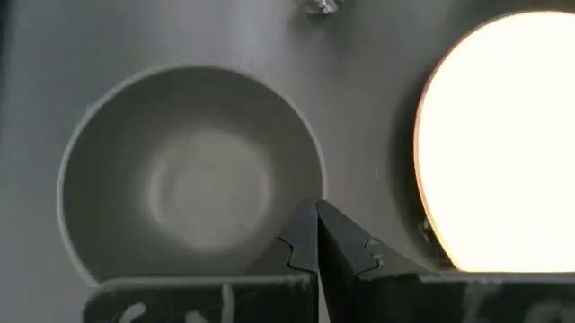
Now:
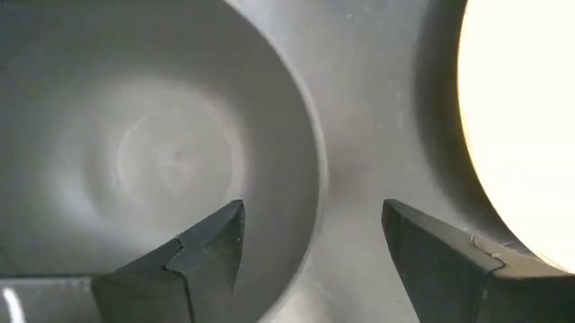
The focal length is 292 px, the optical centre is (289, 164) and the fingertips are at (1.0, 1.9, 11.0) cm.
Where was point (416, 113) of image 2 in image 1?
[389, 174]
